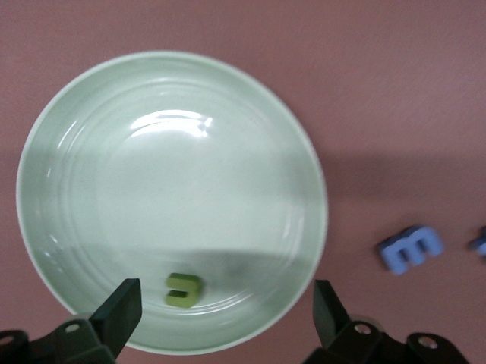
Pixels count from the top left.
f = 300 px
Question: In the approach direction, what's the distance between the fingertips and the cream plate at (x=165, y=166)? Reply in plain English.
Answer: Estimated 46 millimetres.

Question: Is the cream plate to your left, gripper-wise?
Answer: Yep.

Question: I'd like to know the vertical offset, gripper frame, from my fingers' line to the cream plate. Reply in plain English.
Answer: Moving 72 millimetres up aligns it.

